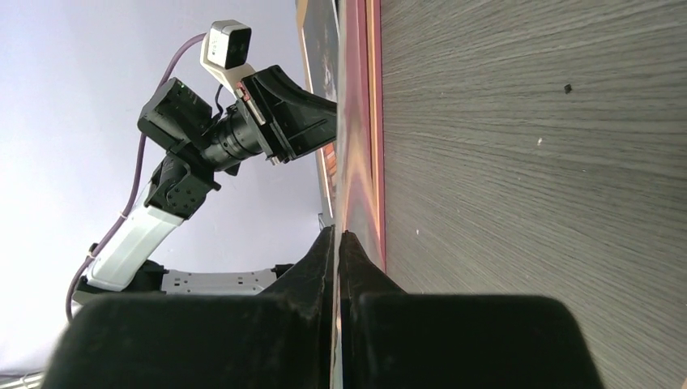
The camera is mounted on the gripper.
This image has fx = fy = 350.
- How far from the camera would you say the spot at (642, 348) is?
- Roughly 12.9 cm.
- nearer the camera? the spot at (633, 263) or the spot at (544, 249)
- The spot at (633, 263), it seems.
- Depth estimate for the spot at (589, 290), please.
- Around 14.7 cm.
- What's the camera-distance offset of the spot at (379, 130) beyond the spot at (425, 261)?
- Just about 5.6 cm.
